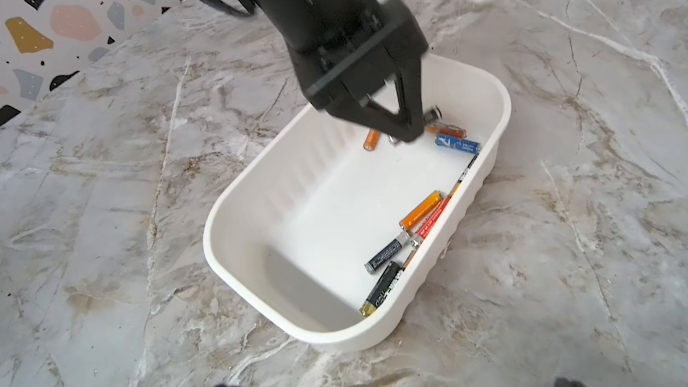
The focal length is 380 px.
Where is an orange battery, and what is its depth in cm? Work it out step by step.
Pixel: (432, 198)
Endpoints: (402, 228), (440, 193)
Size in pixels = √((440 - 402)² + (228 - 193)²) = 52 px
True size ≈ 4.4 cm
Depth = focal length · true size / size in pixels = 380 · 4.4 / 52 = 32.2 cm
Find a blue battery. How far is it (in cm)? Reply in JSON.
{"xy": [450, 141], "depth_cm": 36.5}
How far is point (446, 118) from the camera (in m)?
0.390
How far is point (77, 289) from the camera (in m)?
0.349
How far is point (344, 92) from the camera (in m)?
0.200
